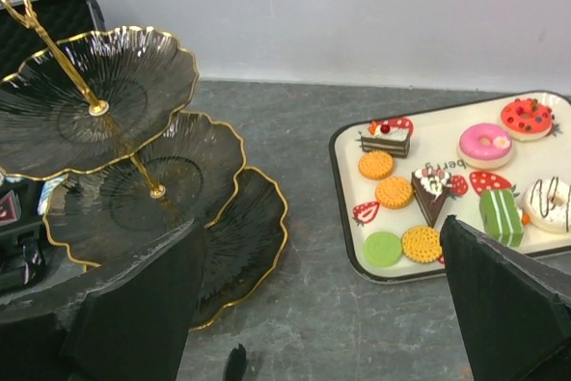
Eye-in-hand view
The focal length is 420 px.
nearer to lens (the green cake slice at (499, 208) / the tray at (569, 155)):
The green cake slice.
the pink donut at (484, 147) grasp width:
0.065 m.
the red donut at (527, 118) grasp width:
0.067 m.
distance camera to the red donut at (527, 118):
0.569 m.
